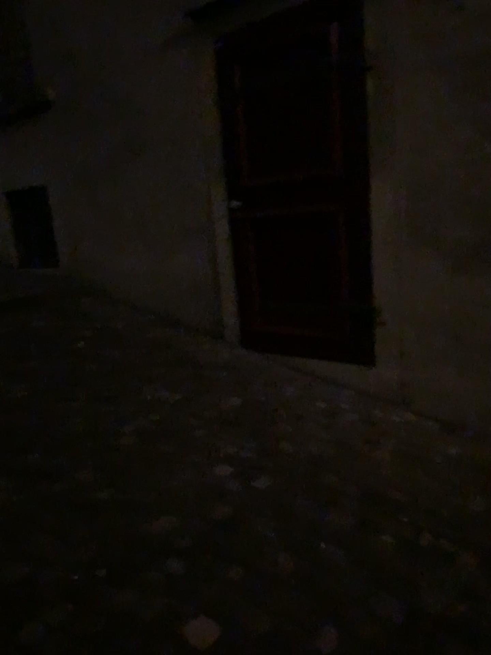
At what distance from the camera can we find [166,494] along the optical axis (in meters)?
2.09

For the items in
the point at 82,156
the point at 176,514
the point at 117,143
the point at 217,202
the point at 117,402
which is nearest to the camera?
the point at 176,514

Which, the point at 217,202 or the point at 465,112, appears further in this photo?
the point at 217,202

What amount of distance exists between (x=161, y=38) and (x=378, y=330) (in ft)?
7.88

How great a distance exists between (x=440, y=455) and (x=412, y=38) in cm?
198

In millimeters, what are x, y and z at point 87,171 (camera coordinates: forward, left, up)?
(4379, 1293, 1222)

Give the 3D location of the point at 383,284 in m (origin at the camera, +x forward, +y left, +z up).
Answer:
(2.89, -0.75, 0.20)

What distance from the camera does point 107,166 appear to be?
13.8 feet

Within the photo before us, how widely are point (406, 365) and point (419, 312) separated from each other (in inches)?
12.2

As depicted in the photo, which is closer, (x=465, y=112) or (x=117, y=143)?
(x=465, y=112)

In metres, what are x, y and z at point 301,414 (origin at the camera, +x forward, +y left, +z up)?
(2.85, -0.31, -0.50)

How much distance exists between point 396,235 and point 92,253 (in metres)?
2.77

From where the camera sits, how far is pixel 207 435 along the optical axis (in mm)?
2584

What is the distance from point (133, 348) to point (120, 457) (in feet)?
4.34

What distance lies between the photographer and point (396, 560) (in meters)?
1.88

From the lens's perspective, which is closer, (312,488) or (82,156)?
(312,488)

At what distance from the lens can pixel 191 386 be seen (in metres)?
3.07

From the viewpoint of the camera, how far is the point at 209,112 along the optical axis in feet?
11.2

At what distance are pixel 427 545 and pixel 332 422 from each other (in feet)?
2.93

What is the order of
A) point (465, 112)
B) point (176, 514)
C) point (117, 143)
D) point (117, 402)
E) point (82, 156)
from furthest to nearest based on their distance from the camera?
point (82, 156) → point (117, 143) → point (117, 402) → point (465, 112) → point (176, 514)

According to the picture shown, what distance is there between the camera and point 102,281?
4566 millimetres

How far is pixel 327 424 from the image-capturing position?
109 inches

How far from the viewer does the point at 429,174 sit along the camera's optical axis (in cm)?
261
